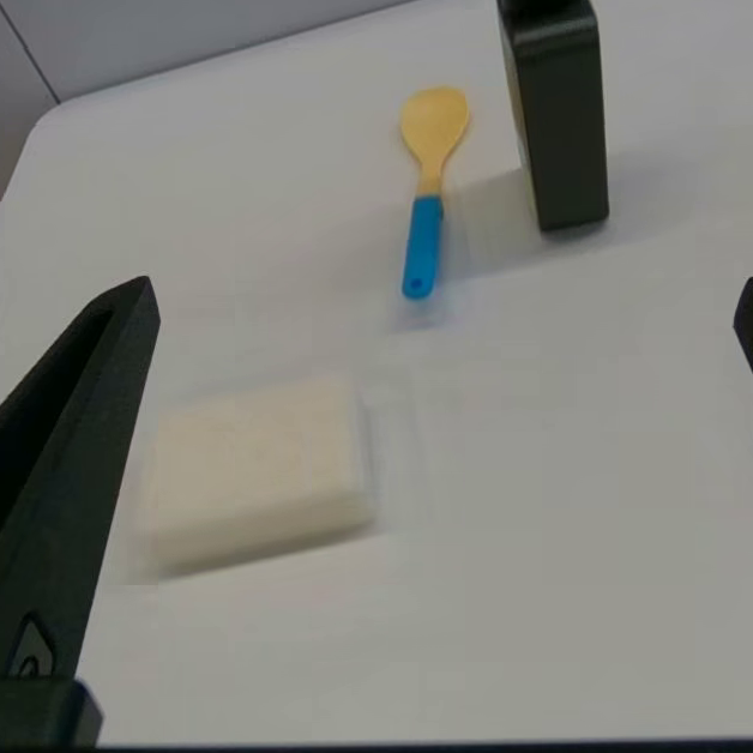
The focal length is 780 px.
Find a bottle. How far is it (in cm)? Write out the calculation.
Location: (550, 36)
Edges: (506, 68), (600, 56)
Span in the image = sqrt((600 - 506)^2 + (68 - 56)^2) = 95 px
Physical span ≈ 3.7 cm
Depth = focal length * physical span / span in the image = 780 * 3.7 / 95 = 30.4 cm
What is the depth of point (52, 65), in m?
0.594
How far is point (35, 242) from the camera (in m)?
0.478
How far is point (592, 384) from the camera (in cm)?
30.5
